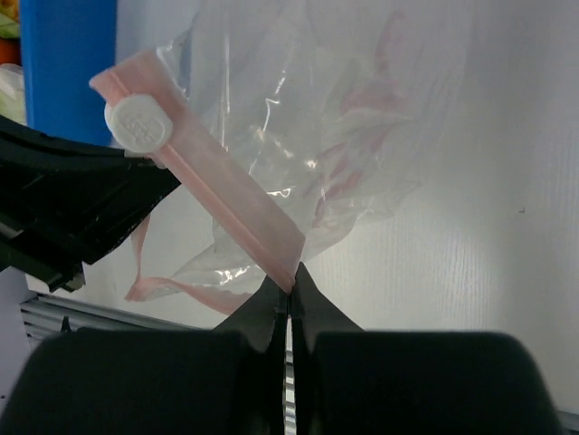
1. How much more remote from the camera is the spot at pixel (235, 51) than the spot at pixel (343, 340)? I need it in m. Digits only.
0.350
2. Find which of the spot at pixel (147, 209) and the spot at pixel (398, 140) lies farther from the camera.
spot at pixel (398, 140)
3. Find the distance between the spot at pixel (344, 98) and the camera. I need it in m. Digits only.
0.350
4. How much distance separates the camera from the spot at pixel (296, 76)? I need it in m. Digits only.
0.363
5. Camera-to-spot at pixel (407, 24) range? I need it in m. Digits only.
0.318
